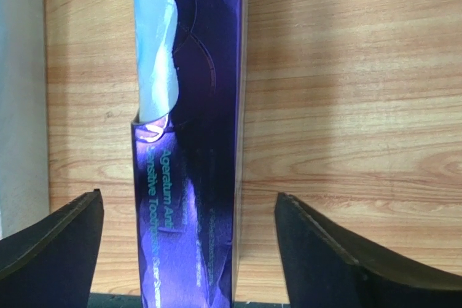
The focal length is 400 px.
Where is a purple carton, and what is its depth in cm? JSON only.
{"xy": [188, 77], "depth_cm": 13.2}
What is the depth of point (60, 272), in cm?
10.5
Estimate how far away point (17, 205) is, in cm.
18.5
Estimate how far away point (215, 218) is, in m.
0.15
